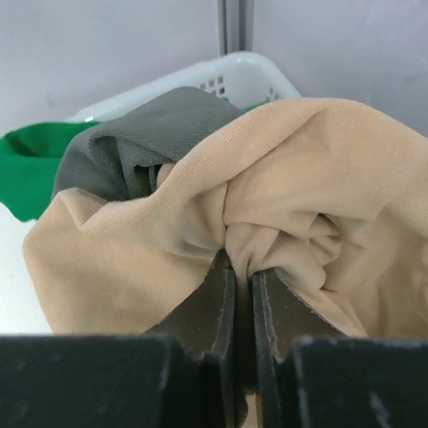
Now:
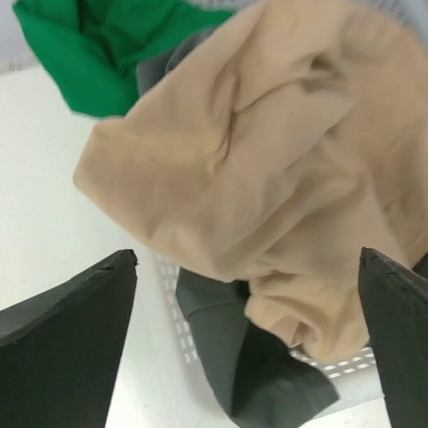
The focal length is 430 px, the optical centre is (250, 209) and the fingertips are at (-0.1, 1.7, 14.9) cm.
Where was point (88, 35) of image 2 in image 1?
[37, 163]
